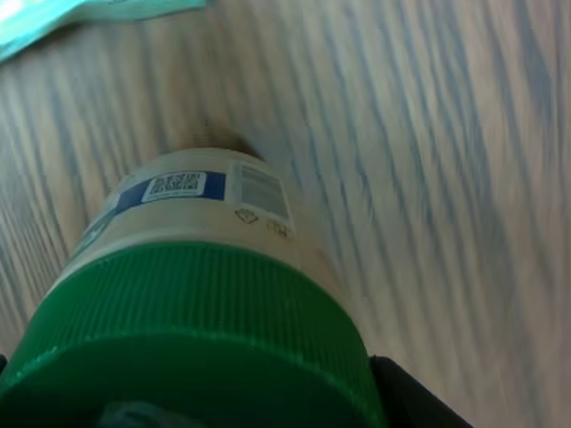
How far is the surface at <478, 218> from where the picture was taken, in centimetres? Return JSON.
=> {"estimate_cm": 18.6}
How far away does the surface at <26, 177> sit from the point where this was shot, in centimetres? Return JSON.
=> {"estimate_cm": 15.0}
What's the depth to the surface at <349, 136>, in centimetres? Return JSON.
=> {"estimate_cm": 16.8}
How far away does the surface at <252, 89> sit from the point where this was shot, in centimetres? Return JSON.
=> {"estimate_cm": 15.6}
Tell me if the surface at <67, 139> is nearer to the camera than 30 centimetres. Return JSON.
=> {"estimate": true}
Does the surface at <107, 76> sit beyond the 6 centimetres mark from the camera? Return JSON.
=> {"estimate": true}
